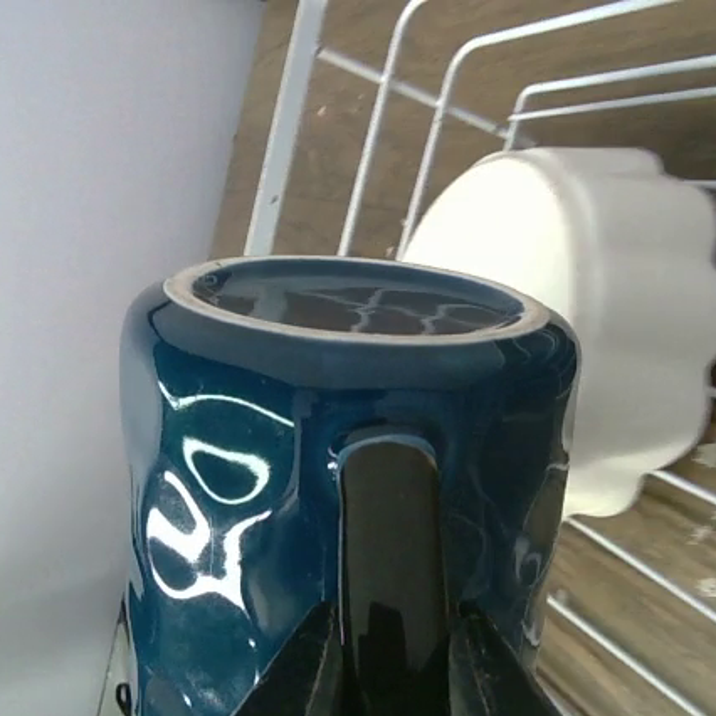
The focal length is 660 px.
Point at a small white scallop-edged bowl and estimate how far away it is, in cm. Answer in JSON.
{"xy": [592, 231], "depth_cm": 18.8}
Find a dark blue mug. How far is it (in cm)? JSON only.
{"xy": [274, 370], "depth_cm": 9.7}
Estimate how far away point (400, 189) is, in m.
0.401
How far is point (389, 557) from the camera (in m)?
0.081
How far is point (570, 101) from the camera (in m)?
0.290
